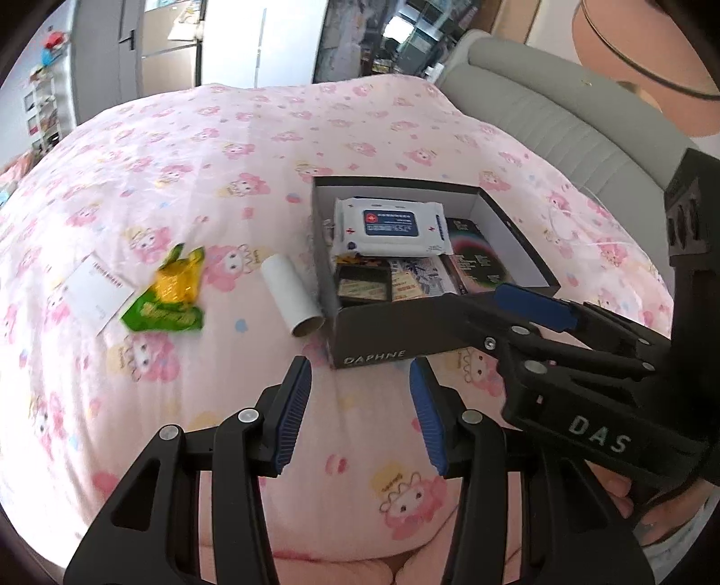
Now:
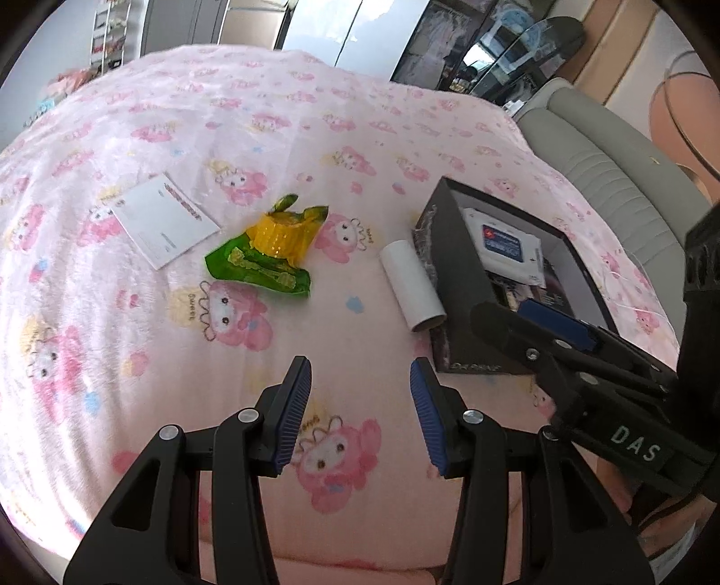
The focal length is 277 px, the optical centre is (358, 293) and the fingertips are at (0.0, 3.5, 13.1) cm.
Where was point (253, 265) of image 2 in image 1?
[161, 313]
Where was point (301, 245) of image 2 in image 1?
[191, 286]
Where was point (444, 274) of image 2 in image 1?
[319, 275]
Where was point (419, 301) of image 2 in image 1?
[290, 309]
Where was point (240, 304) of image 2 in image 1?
[154, 347]
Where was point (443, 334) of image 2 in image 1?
[326, 333]
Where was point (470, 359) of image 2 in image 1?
[364, 351]
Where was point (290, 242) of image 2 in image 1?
[180, 287]
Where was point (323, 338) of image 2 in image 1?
[217, 361]
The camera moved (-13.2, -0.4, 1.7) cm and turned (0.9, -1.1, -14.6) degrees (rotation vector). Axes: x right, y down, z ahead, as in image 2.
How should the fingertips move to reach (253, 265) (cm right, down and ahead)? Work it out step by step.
Same point in image 1: (161, 313)
Lens distortion: too large to triangulate
Depth by eye ~ 26.4 cm
Right of the camera ~ -10.5 cm
Down from the camera ~ -2.8 cm
From the fingertips = (right, down, depth) - fingertips = (-10.5, -2.8, 26.4) - (0.0, 3.5, 13.1) = (-10.5, -6.3, 13.3) cm
If I closed now, would that point be between the fingertips? no
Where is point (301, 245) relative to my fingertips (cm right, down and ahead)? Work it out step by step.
Same point in image 1: (191, 286)
Lens distortion: too large to triangulate
Depth by eye ~ 28.0 cm
Right of the camera ~ -5.8 cm
Down from the camera ~ -5.0 cm
From the fingertips = (right, down, depth) - fingertips = (-5.8, -5.0, 28.0) - (0.0, 3.5, 13.1) = (-5.8, -8.5, 14.9) cm
If I closed now, would that point be between the fingertips? no
